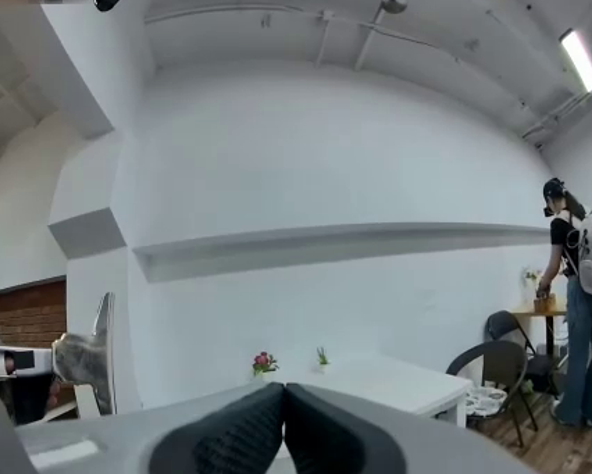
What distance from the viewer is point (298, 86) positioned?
1.481 metres

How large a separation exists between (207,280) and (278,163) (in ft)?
2.430

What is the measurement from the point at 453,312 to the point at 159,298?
1.873 meters

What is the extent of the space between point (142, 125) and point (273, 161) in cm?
92.5

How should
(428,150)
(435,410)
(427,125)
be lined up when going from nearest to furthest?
(435,410) → (428,150) → (427,125)

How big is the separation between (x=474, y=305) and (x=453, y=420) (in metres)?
1.165

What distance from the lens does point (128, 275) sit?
0.801 metres

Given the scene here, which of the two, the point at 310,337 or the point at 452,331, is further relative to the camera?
the point at 452,331

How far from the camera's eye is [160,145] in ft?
3.625

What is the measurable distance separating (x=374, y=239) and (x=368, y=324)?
519 millimetres

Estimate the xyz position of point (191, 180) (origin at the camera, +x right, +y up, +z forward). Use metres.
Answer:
(-0.545, 0.316, 1.044)

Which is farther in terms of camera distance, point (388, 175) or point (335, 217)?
point (388, 175)

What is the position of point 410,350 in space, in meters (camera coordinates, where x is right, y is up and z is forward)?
(0.717, -0.667, 1.074)

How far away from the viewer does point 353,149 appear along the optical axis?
4.294ft

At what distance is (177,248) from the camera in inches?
38.90

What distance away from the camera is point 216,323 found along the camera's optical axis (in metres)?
0.955

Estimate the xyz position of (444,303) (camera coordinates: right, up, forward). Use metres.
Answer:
(1.023, -0.415, 1.228)

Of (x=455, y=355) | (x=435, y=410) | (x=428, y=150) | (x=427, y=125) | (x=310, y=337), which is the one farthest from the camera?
(x=427, y=125)

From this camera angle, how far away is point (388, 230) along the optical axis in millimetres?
1292

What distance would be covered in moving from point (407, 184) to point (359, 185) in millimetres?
369

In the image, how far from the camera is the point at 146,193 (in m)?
0.978

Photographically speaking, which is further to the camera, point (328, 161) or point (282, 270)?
point (328, 161)

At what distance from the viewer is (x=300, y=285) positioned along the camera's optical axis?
1101mm
